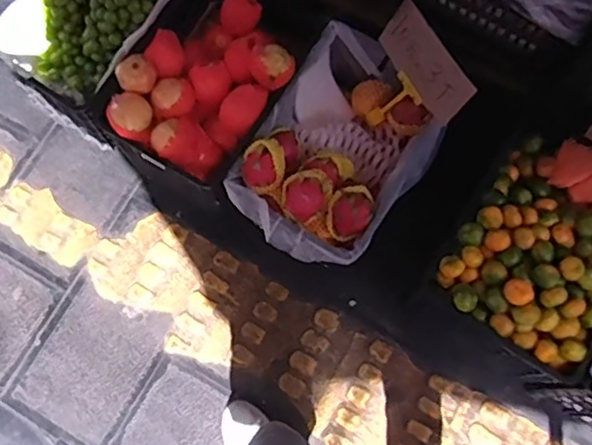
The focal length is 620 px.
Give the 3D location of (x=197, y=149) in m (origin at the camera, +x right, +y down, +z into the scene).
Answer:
(-0.219, -0.162, 1.366)

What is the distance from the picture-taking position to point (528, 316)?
1.230m

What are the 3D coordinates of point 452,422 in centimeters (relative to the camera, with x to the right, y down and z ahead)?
(36.1, 46.4, 146.1)

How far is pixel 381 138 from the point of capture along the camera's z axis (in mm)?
1501

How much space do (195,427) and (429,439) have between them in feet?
1.787

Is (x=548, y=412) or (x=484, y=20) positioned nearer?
(x=484, y=20)

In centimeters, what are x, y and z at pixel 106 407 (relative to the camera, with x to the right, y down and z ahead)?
(-45.8, 44.9, 147.9)

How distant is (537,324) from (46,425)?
3.744 ft

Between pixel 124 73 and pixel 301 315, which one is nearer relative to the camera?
pixel 124 73

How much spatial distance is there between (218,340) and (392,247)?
47.8 cm

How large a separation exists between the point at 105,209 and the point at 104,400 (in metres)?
0.483

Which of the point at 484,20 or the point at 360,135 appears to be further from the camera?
the point at 360,135

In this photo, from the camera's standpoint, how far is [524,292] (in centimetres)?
122.1

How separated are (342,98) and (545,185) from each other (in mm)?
503

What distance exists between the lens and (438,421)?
4.789 feet

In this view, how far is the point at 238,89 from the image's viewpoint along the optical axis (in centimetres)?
142.8

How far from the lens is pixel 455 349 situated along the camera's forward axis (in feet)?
5.052

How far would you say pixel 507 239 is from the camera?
4.137ft

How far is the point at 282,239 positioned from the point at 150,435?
0.588m

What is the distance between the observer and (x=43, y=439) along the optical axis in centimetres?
147.0

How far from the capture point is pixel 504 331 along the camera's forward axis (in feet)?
4.071
